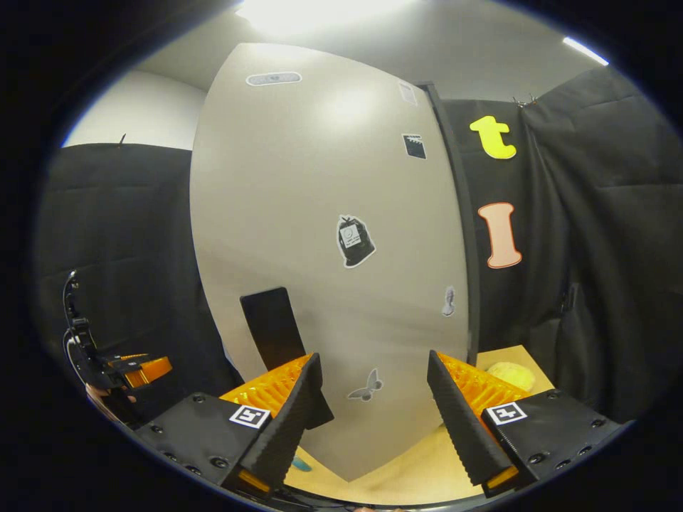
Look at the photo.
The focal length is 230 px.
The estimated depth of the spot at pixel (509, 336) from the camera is 80.4 centimetres.
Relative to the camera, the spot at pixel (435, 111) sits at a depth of 29.5 centimetres.
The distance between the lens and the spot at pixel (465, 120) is 75.9 centimetres.
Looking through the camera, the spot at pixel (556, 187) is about 60.4 centimetres away.
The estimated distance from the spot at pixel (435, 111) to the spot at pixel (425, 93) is 5.2 centimetres.
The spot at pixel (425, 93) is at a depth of 29.2 centimetres.
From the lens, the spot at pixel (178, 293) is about 88.8 centimetres away.
